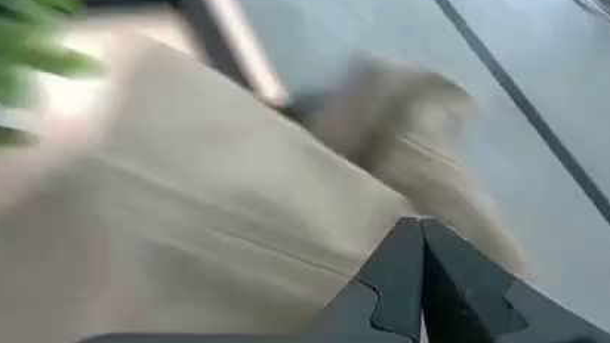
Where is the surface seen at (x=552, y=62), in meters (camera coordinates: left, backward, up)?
(-1.104, -1.994, 0.485)

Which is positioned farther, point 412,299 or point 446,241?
point 446,241

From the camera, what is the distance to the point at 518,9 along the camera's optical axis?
2151 mm

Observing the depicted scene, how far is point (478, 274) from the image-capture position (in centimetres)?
7.4

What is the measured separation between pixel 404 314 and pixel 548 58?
2273 millimetres

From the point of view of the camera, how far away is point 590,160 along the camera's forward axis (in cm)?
171.5

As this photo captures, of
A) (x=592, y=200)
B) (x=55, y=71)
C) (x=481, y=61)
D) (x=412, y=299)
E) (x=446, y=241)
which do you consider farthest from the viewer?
(x=481, y=61)

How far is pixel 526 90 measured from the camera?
72.47 inches

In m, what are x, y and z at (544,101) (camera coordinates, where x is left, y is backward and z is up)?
(-0.972, -1.833, 0.285)

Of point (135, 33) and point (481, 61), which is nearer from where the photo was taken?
point (135, 33)

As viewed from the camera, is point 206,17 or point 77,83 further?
point 206,17

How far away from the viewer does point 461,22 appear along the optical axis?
1987 mm

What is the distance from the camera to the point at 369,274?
0.076 meters

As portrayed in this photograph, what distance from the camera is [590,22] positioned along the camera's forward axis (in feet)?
7.372

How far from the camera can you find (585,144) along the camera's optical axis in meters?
1.755

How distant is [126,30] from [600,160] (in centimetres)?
186.5

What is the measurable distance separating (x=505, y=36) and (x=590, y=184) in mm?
761

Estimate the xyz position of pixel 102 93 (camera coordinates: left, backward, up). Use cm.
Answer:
(13.2, -33.7, 5.2)

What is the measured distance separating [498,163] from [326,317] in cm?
167.4

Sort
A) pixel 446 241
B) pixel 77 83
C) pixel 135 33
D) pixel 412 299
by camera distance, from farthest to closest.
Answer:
pixel 135 33 → pixel 77 83 → pixel 446 241 → pixel 412 299

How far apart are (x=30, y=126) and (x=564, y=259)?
1532mm

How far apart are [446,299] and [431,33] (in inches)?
77.54

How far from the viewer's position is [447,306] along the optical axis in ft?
0.253
